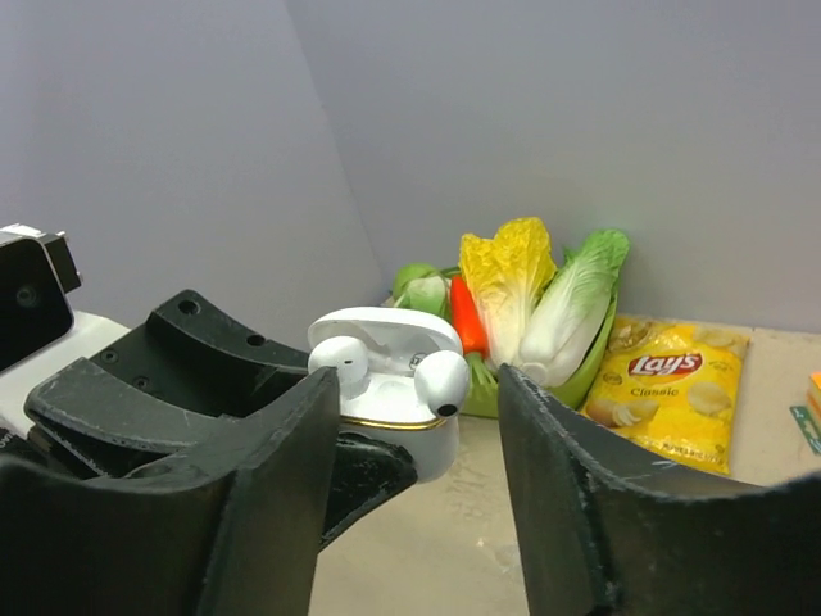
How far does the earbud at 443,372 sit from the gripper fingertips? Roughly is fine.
1 centimetre.
